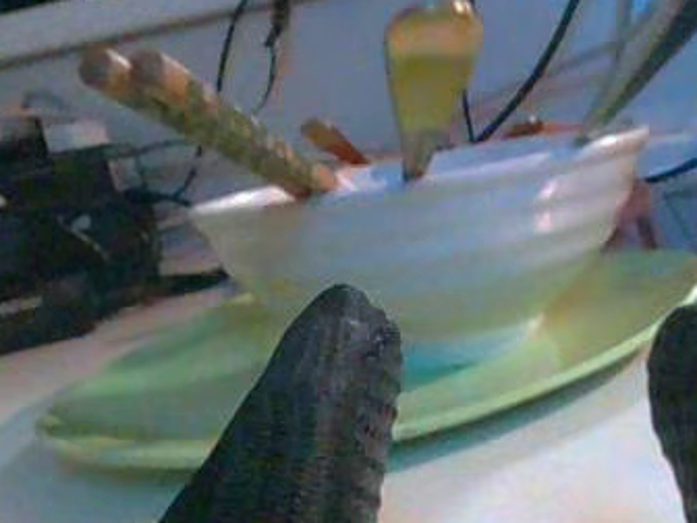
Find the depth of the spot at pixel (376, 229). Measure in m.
Roughly 0.222 m
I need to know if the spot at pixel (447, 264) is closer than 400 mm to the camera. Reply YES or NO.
YES
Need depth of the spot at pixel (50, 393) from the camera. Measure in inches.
Roughly 14.8 in
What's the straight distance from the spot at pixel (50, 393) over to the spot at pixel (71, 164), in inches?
Roughly 14.0 in
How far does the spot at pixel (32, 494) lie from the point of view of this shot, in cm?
Roughly 25.5 cm
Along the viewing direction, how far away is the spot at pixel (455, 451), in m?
Roughly 0.209 m
